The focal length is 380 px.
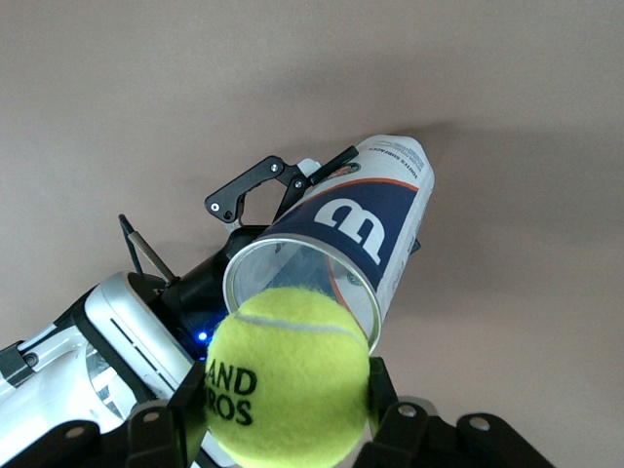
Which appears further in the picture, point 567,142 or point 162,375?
point 567,142

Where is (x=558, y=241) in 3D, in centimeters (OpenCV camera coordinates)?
(20.5, 0.5, 31.4)

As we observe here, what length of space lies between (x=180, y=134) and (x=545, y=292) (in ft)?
1.32

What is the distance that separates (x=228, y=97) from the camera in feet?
1.22

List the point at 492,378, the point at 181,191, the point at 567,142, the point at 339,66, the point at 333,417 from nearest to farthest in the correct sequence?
the point at 333,417, the point at 567,142, the point at 339,66, the point at 492,378, the point at 181,191

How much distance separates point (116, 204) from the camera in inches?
20.34

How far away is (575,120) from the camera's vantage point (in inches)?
10.67

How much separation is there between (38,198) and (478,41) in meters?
0.64

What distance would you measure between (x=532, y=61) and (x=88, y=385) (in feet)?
1.25

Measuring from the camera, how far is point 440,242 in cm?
35.7

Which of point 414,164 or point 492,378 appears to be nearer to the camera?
point 414,164

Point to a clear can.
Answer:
[336, 249]

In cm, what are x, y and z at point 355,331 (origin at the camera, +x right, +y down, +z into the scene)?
(1.5, 3.6, 14.1)

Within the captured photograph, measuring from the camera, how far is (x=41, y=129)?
1.662 ft

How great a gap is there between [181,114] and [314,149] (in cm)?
15.7

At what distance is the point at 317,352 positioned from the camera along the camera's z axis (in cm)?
12.4

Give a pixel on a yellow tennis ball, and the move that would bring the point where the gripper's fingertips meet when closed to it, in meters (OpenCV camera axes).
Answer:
[287,375], offset (0.002, -0.016, -0.045)

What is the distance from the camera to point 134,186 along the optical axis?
1.601 ft

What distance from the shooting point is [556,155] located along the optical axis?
11.26 inches
